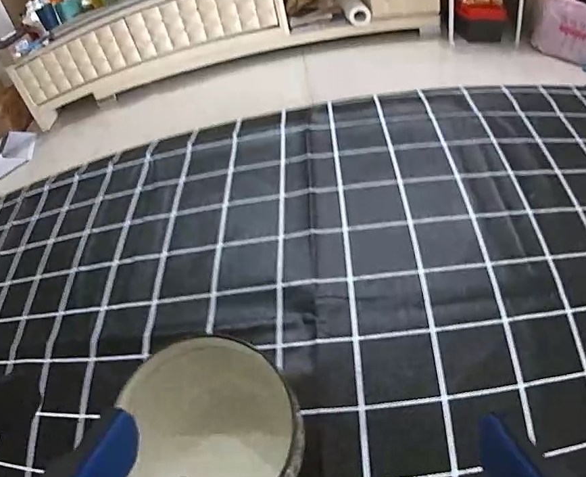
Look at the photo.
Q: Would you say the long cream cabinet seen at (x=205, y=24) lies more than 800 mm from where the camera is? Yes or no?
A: yes
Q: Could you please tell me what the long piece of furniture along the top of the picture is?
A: It looks like a long, low cream cabinet with a padded-looking front.
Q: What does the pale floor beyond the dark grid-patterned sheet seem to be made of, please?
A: It seems to be made of smooth, glossy tiles.
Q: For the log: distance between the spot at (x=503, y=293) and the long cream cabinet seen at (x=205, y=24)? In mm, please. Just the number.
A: 1417
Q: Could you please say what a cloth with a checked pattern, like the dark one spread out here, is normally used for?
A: It is normally used to cover and protect a surface, such as a table or floor.
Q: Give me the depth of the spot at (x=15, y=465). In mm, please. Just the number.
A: 226
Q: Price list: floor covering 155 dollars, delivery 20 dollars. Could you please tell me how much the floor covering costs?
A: The floor covering costs 155 dollars.
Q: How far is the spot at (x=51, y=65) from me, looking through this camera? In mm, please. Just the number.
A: 1317
